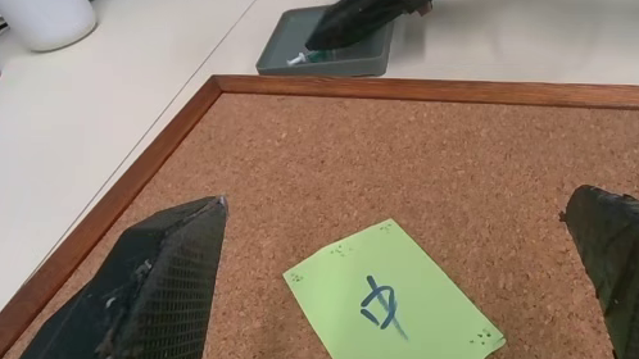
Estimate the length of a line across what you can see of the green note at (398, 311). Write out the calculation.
Physical size ≈ 5.2 cm
Edge pixels: (331, 354), (450, 279)
Size in the image = √((450 - 331)² + (354 - 279)²) = 141 px
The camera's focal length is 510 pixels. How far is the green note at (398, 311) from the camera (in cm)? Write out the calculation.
Distance from the camera = focal length · physical size / size in the image = 510 · 5.2 / 141 = 18.8 cm
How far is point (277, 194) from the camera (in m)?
0.25
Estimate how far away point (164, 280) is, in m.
0.07
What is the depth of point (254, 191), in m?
0.25
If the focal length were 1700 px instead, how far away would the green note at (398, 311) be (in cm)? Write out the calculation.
Distance from the camera = focal length · physical size / size in the image = 1700 · 5.2 / 141 = 62.7 cm
